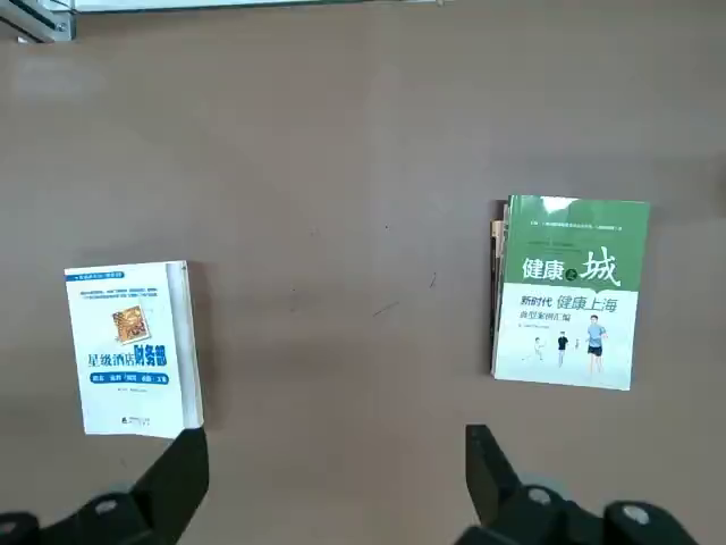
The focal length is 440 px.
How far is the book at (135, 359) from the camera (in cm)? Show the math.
True size ≈ 23.3 cm
Edges: (125, 264), (143, 434)
Size in the image = √((143 - 125)² + (434 - 264)²) = 171 px
Distance from the camera = focal length · true size / size in the image = 440 · 23.3 / 171 = 60.0 cm
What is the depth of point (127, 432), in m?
0.60
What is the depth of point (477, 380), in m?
0.61
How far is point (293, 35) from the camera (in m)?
0.59
